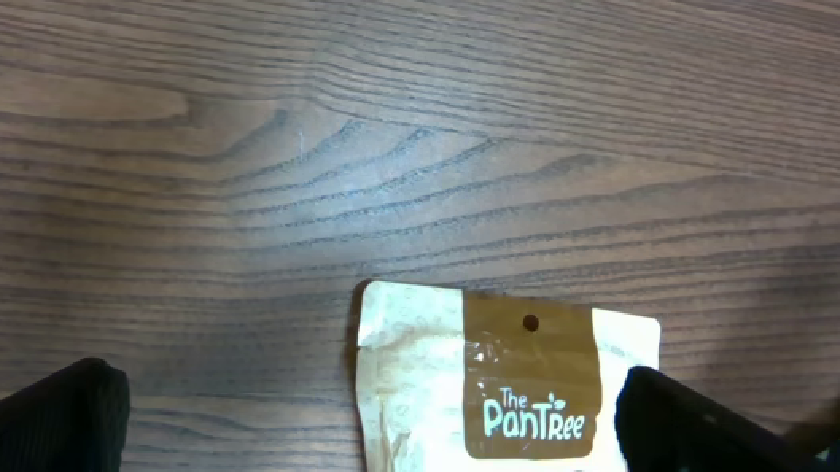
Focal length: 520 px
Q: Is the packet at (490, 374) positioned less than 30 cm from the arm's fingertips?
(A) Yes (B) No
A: A
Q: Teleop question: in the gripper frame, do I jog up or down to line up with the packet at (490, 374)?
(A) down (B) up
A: A
